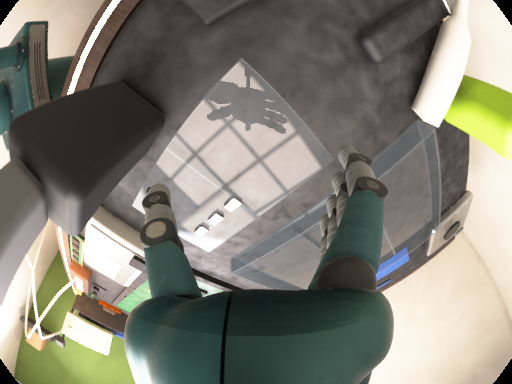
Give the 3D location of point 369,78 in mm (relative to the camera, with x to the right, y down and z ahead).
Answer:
(195, -195, 231)

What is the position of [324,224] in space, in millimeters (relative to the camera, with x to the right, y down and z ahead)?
(61, 29, 155)

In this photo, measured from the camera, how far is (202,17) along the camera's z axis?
0.525 feet

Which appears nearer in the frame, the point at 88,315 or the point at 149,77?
the point at 149,77

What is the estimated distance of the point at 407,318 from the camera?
1.236 m

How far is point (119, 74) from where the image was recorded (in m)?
0.207

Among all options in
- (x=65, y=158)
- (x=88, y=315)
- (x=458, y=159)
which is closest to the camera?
(x=65, y=158)

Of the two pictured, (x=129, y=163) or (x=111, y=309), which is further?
(x=111, y=309)

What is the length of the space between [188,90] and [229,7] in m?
0.143

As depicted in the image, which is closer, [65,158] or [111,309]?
[65,158]

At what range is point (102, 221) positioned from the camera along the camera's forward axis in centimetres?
34.9

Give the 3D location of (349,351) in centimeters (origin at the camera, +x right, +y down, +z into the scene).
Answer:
(1.7, 3.0, 2.2)

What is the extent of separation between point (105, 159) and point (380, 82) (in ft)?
1.349

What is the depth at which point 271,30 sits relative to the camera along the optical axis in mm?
194

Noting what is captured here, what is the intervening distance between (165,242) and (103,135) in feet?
0.490

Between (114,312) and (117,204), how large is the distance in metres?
1.574

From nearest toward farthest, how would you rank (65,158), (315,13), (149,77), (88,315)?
(65,158)
(315,13)
(149,77)
(88,315)

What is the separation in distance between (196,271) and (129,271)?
0.229 meters

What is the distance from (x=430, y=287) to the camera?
4.035 ft

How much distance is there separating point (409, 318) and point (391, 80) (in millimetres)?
2452

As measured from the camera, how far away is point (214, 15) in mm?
160

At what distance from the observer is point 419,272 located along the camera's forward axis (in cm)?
145.2

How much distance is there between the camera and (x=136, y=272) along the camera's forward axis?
47.0cm
